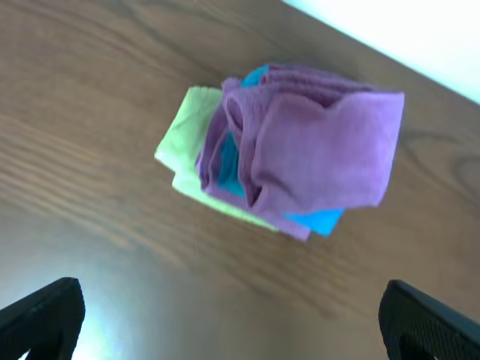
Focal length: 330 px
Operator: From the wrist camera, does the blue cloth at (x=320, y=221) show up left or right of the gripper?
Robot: right
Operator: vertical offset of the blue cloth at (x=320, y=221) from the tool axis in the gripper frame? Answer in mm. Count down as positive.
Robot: 108
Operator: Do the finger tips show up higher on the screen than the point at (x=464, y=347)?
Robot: yes
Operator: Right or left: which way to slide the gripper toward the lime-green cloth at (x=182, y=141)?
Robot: left
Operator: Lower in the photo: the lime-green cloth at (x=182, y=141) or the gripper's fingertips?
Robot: the gripper's fingertips
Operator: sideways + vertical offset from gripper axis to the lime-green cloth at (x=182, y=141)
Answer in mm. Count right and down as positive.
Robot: [-46, 35]
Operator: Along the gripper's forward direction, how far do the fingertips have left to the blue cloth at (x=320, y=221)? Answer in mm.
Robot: 204
